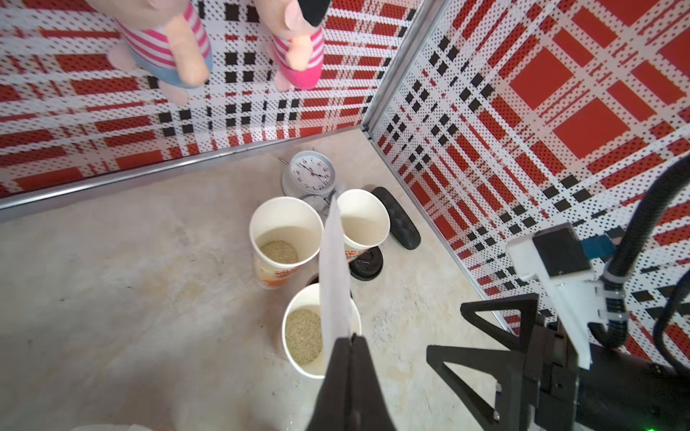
From the viewpoint, point [394, 137] is farther than point [636, 409] by approximately 57.5 cm.
The camera sees point [312, 160] at a depth of 52.8 cm.
The estimated depth of point [221, 45] from the camera is 37.4 cm.
Point [280, 403] lies at roughly 35.3 cm from the camera.
The segment joining point [312, 160] and point [221, 45] has a length of 23.6 cm.
As the crow flies, point [394, 137] to point [636, 409] is 66.6 cm.
